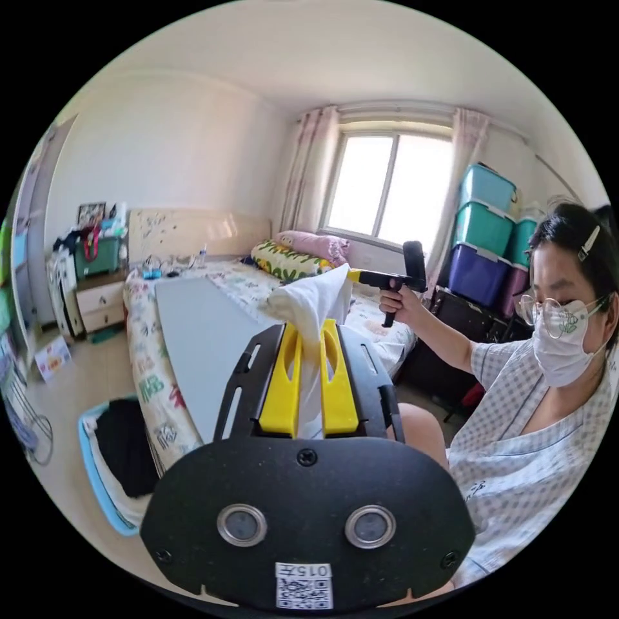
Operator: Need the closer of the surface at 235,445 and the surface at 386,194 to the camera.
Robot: the surface at 235,445
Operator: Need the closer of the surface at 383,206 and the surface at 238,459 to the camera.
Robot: the surface at 238,459
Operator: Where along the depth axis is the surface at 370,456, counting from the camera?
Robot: roughly 1.8 in
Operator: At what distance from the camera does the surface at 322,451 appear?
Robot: roughly 1.9 in
